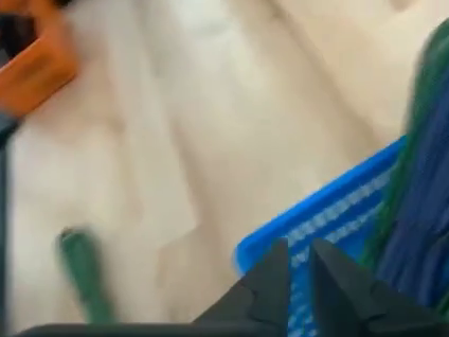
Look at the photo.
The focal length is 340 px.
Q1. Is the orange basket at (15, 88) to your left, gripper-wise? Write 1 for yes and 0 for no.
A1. 1

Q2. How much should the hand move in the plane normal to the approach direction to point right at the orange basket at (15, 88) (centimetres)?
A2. left by 28.2 cm / up by 3.3 cm

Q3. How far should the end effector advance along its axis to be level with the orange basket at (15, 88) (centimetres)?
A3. around 28.3 cm

